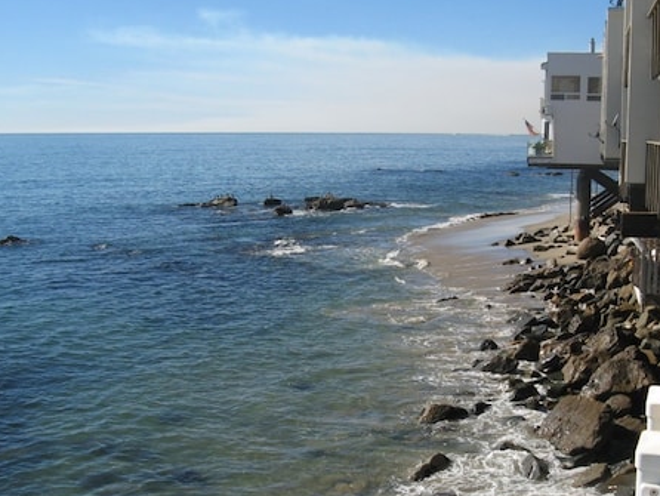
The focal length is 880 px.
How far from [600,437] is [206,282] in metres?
23.7

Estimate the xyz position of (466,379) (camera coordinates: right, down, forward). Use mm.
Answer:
(3151, 3032, 20207)

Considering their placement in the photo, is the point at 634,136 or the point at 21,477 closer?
the point at 21,477

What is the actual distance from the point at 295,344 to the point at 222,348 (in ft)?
6.76

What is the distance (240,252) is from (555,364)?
2682 centimetres

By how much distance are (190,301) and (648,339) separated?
1801 cm

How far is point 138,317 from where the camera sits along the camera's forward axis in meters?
29.8

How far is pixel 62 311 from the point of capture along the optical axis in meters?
31.5

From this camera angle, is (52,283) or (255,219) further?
(255,219)

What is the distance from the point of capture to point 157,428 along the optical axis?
18499 mm

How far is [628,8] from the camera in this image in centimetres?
2493

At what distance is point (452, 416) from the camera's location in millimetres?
17395

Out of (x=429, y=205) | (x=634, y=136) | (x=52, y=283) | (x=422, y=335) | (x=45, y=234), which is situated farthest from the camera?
(x=429, y=205)

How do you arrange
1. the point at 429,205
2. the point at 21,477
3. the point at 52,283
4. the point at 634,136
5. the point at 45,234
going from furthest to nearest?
the point at 429,205, the point at 45,234, the point at 52,283, the point at 634,136, the point at 21,477

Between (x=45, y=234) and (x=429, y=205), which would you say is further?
(x=429, y=205)

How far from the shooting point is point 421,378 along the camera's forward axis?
20.6 meters

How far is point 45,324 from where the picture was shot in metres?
29.5

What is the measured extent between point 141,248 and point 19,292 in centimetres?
1258

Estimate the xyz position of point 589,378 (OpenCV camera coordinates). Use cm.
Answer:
(534, 268, 1793)

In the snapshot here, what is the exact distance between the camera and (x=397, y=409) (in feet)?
60.6

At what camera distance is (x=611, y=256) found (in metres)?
31.0

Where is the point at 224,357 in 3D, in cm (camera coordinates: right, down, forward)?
(-285, 296, 2402)

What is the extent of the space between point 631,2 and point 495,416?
12136 millimetres
